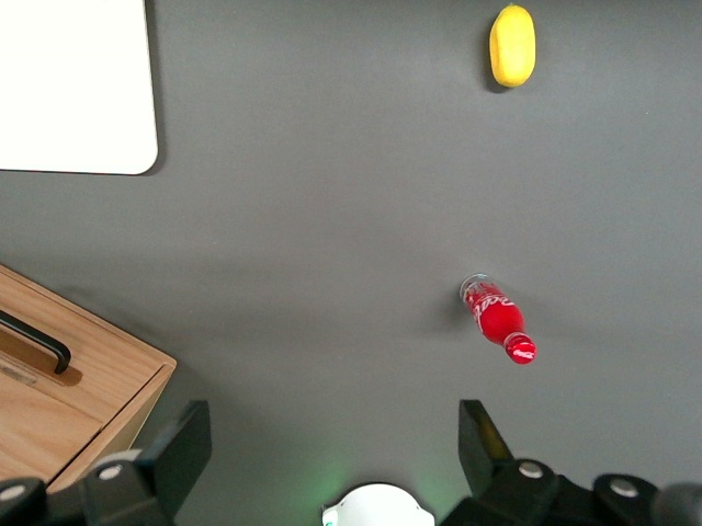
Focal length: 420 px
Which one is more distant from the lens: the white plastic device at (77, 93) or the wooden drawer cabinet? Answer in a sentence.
Depth comparison of the white plastic device at (77, 93) and the wooden drawer cabinet: the farther is the white plastic device.
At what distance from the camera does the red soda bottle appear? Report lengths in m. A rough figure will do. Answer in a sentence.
Along the camera's viewing axis, the red soda bottle is 0.48 metres out.
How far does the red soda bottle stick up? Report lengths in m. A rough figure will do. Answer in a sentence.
In this pose, the height of the red soda bottle is 0.19 metres.
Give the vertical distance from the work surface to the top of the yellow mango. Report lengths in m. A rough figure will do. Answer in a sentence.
Measured up from the work surface, the highest point of the yellow mango is at 0.05 metres.
